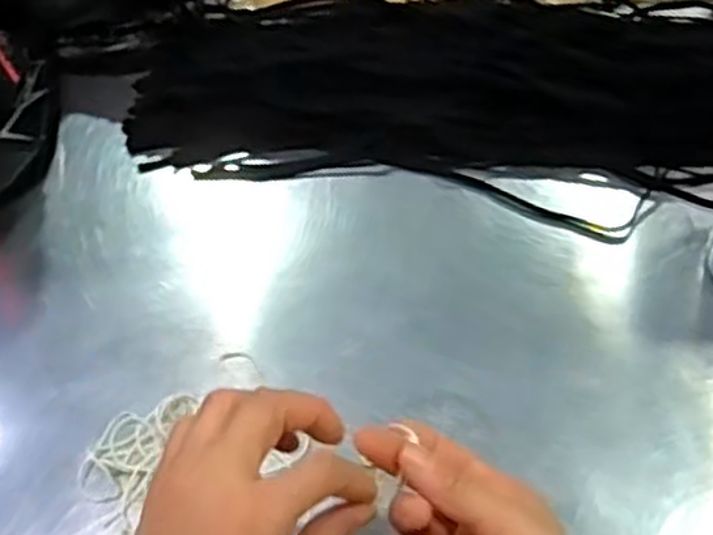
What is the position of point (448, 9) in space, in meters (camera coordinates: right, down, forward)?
(0.071, -0.196, 0.682)

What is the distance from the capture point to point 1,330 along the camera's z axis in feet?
1.898

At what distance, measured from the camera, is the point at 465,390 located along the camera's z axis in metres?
0.525

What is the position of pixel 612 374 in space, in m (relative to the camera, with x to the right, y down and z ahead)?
(0.154, 0.065, 0.517)

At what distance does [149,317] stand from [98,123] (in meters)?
0.165

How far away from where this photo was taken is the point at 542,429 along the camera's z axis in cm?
50.4

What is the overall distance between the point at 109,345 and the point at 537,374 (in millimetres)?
269

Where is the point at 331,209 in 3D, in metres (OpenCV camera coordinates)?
(-0.016, -0.038, 0.591)

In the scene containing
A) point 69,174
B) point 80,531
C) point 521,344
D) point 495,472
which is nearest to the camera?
point 495,472

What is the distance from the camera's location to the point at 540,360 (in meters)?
0.530

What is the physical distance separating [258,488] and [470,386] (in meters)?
0.215

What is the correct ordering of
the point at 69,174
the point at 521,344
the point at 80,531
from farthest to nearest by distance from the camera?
the point at 69,174 > the point at 521,344 > the point at 80,531

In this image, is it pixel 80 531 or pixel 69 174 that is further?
pixel 69 174

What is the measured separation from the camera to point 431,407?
51.8 centimetres

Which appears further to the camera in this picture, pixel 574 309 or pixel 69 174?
pixel 69 174

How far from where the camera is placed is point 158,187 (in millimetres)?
615

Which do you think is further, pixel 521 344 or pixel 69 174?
pixel 69 174

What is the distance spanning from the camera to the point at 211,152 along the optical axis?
0.636 metres

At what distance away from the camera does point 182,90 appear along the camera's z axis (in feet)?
2.080

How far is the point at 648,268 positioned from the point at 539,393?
0.114m

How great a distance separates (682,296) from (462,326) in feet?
0.459

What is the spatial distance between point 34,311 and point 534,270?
0.326m

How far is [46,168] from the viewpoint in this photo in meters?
0.629
